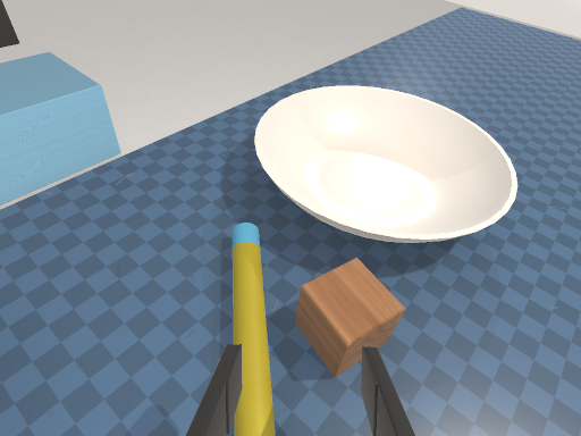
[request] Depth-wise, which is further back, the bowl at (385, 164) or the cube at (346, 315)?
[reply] the bowl
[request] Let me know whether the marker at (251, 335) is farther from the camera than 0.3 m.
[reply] no
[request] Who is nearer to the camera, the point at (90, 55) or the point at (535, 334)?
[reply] the point at (535, 334)
